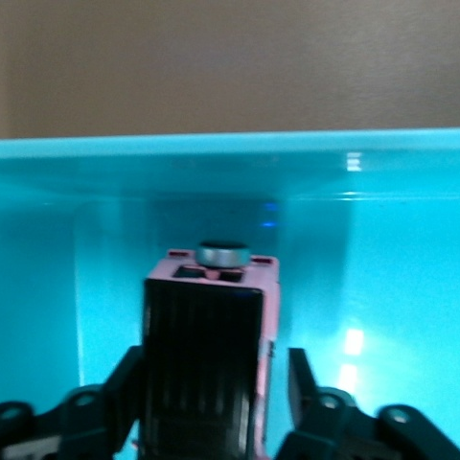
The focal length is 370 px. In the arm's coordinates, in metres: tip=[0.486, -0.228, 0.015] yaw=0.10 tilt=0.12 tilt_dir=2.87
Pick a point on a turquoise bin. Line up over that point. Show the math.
Turquoise bin: at (406, 237)
Going straight down, the gripper lands at: (219, 366)
Gap right in the image ≈ 0.087 m
Gap up in the image ≈ 0.056 m
Image right, in the arm's axes = (cos(yaw), sin(yaw)) = (cos(0.10), sin(0.10)) = (0.995, 0.100)
Image up, in the arm's axes = (-sin(yaw), cos(yaw)) = (-0.100, 0.995)
Move = gap right × image right + gap up × image up = 0.087 × (0.995, 0.100) + 0.056 × (-0.100, 0.995) = (0.081, 0.064) m
Goal = tip + move = (0.486, -0.228) + (0.081, 0.064) = (0.567, -0.164) m
Length of the move = √(0.081² + 0.064²) = 0.103 m
Lined up already (within 0.02 m)? 0.103 ≥ 0.02, so no
